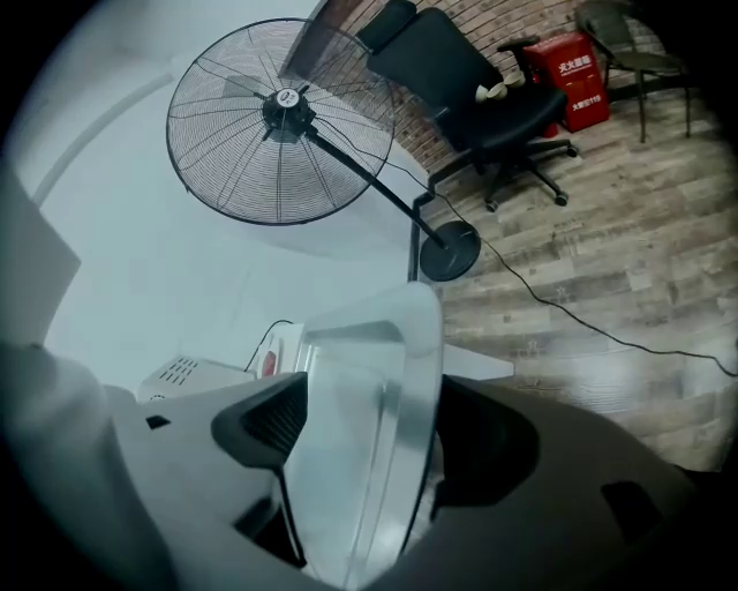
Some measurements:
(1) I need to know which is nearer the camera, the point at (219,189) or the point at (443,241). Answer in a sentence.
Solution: Of the point at (219,189) and the point at (443,241), nearest the camera position is the point at (219,189).
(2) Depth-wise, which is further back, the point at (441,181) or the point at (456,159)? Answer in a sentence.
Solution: Of the point at (441,181) and the point at (456,159), the more remote from the camera is the point at (441,181).
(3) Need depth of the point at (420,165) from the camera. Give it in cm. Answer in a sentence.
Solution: The range from the camera to the point at (420,165) is 119.6 cm.
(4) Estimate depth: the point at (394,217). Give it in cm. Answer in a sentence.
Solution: Seen from the camera, the point at (394,217) lies at a depth of 111.3 cm.
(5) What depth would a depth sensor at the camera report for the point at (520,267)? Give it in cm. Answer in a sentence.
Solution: The camera is separated from the point at (520,267) by 63.6 cm.
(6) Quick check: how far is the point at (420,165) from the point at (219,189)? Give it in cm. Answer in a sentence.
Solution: The vector from the point at (420,165) to the point at (219,189) has a length of 138.5 cm.
